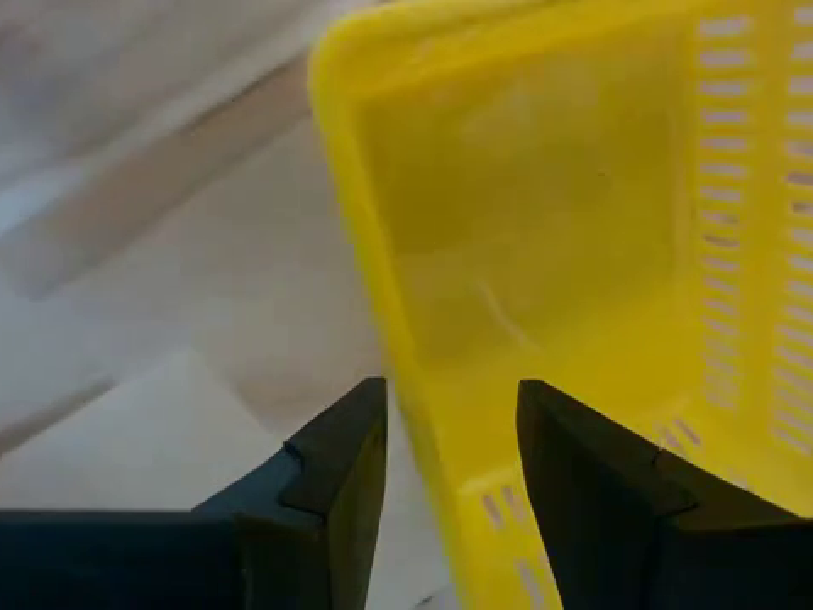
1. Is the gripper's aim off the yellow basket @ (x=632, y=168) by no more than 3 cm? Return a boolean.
False
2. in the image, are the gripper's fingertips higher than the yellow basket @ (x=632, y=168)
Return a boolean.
False.
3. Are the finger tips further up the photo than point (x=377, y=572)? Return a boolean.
True.
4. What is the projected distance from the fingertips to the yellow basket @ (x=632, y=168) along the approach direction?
Estimated 6.7 cm.
